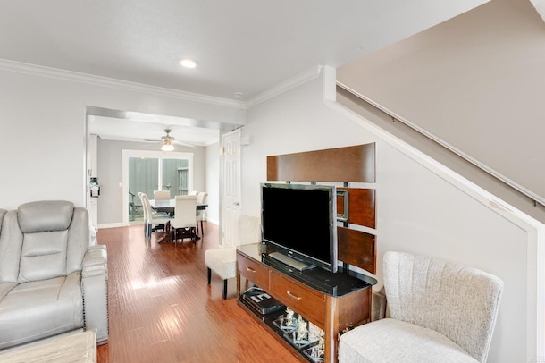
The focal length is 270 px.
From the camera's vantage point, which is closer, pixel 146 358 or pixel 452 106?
pixel 146 358

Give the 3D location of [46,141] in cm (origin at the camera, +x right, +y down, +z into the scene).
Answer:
(-247, -43, 295)

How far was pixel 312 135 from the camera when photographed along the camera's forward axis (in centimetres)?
292

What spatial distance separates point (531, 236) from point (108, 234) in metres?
7.41

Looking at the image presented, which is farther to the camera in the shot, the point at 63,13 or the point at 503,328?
the point at 63,13

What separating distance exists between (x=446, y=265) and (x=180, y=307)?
8.32 feet

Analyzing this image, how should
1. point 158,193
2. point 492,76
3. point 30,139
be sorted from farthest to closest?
point 158,193 → point 30,139 → point 492,76

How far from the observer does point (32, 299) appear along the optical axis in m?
2.02

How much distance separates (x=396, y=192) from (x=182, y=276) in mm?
3056

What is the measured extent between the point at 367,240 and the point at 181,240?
4.93 m

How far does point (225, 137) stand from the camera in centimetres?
488

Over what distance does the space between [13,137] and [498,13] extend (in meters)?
4.86

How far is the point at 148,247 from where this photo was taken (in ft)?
17.8

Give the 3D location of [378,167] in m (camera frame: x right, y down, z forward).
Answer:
(0.88, -0.12, 2.23)

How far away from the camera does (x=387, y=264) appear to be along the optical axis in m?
1.90

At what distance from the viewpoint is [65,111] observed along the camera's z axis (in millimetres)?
3024

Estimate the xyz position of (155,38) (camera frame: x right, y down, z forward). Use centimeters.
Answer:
(-96, -117, 222)

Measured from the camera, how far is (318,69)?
2787 millimetres

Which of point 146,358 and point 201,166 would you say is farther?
point 201,166

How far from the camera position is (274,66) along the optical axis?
2.80m

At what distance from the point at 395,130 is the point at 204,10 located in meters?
2.42

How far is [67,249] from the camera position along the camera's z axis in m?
2.66

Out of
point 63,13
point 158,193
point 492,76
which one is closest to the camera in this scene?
point 63,13
